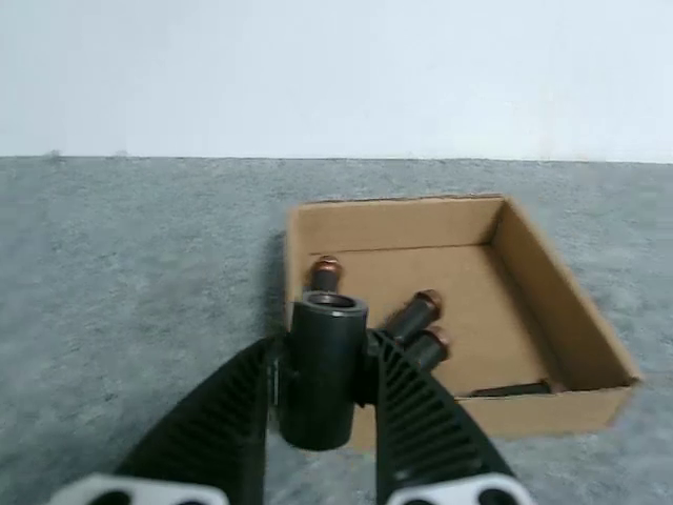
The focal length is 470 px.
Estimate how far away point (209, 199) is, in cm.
38.9
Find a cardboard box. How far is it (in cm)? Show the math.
Location: (522, 323)
Opposite edges: (306, 204), (630, 392)
Apparent size = sqrt((630 - 306)**2 + (392 - 204)**2) = 375 px
Actual size ~ 20.3 cm
Depth = focal length * actual size / apparent size = 470 * 20.3 / 375 = 25.4 cm
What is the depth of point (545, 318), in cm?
27.5
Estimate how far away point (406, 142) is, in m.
0.447
